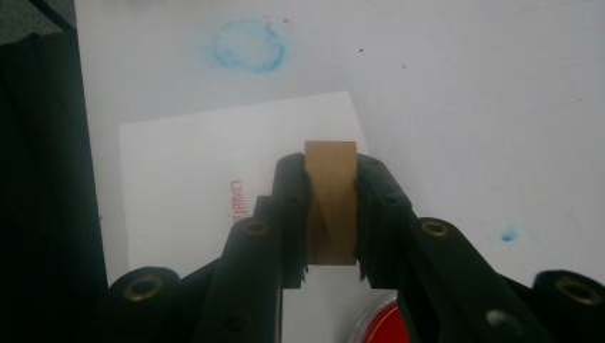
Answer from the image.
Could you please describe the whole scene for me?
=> A dark gripper is holding a brown block above a sheet of white paper that has some red lettering on it. The paper lies on a pale surface marked with blue stains, including a ring-shaped one. Part of a round red object shows at the bottom, and there is a dark area along the left side.
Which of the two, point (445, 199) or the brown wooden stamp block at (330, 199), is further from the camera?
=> Point (445, 199).
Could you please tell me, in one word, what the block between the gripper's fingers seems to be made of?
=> Wood
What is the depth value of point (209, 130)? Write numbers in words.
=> One hundred eighty-eight millimetres.
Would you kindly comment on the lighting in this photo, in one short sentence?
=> The lighting is rather dim, giving the pale surface a greyish look.
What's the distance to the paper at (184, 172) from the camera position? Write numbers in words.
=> One hundred seventy-seven millimetres.
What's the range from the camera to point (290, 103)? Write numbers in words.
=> Two hundred two millimetres.
